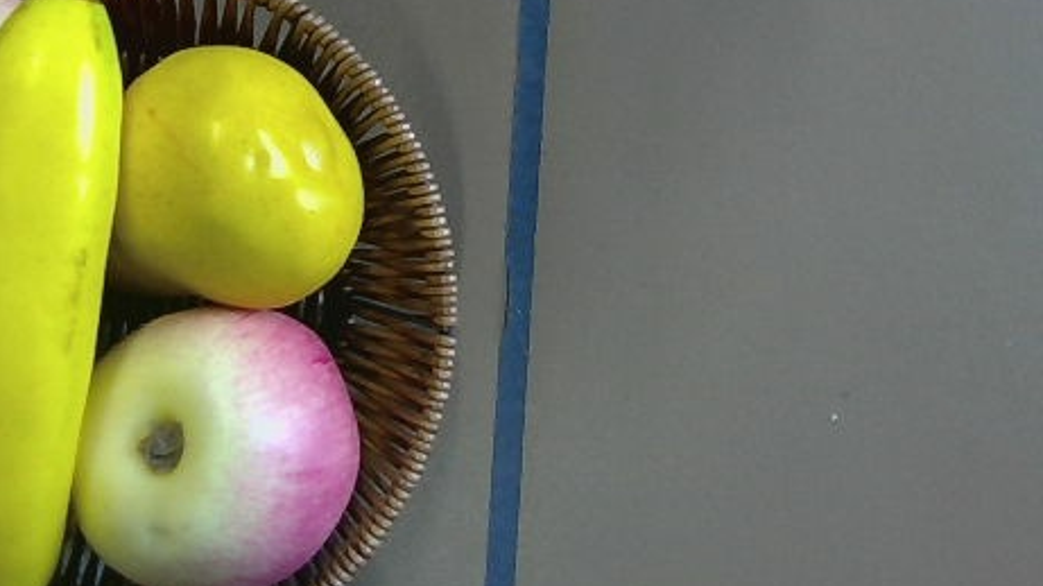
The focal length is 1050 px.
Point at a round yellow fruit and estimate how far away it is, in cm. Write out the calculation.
Pixel: (234, 168)
Opposite edges: (232, 305), (252, 50)
Size in the image = sqrt((252 - 232)^2 + (305 - 50)^2) = 256 px
True size: about 7.2 cm
Distance = focal length * true size / size in the image = 1050 * 7.2 / 256 = 29.5 cm
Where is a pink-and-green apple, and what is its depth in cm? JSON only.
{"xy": [218, 451], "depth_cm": 27.4}
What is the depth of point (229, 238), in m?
0.280
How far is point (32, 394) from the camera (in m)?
0.249
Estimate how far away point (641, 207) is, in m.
0.361
